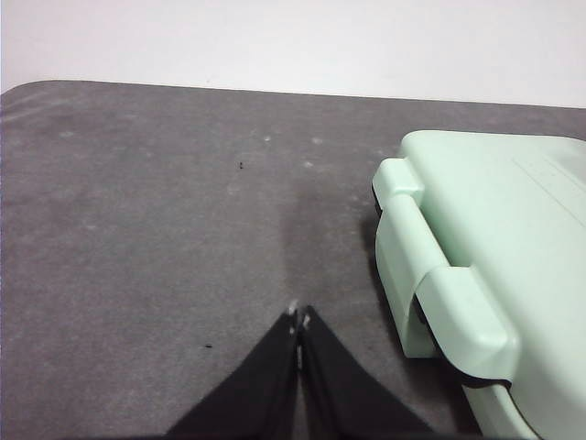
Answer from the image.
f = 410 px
(1) Find the distance between the griddle cover at 499,238 and the camera.
Solution: The camera is 21.6 cm from the griddle cover at 499,238.
(2) The griddle cover at 499,238 to pixel 57,224, how far?
Solution: Around 32.7 cm, point to point.
(3) distance from camera to pixel 390,307?
Solution: It's about 29.1 cm away.
(4) Tell me how far into the scene pixel 57,224 sits, measured from the camera.
Solution: It's about 34.3 cm away.
(5) How much is the distance from pixel 561,78 to pixel 390,307?
Solution: About 64.6 cm.
(6) Who's farther from the camera here, pixel 395,282 or pixel 316,170?
Solution: The more distant is pixel 316,170.
(7) Tell me the distance between the camera and pixel 561,78.
Solution: Roughly 71.2 cm from the viewpoint.
(8) I want to know how far pixel 426,205 is from the camera.
Solution: 26.8 cm or so.
